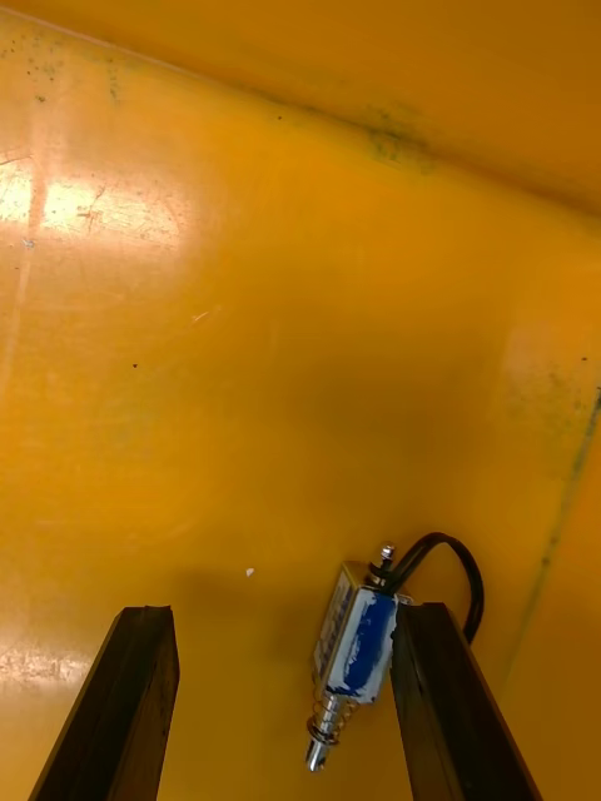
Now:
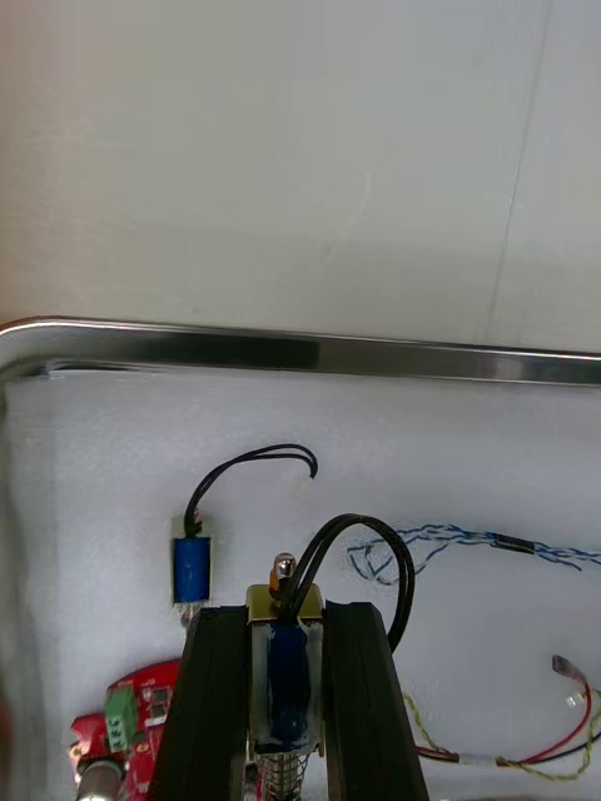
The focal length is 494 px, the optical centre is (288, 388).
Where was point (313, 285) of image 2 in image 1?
out of view
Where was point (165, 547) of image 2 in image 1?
out of view
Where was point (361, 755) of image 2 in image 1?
on the gripper
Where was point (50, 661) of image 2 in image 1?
out of view
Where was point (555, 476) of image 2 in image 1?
out of view
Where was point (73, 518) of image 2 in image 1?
out of view
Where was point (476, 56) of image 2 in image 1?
out of view
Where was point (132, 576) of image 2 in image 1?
out of view
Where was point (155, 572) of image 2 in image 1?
out of view
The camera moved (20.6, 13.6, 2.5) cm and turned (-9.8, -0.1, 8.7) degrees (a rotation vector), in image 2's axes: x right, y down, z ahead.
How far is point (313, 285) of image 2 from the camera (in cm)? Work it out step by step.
Match in image 1: out of view, so can't triangulate
Estimated depth: about 17.3 cm
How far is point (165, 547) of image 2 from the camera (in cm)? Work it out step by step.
Match in image 1: out of view, so can't triangulate
Estimated depth: about 18.7 cm
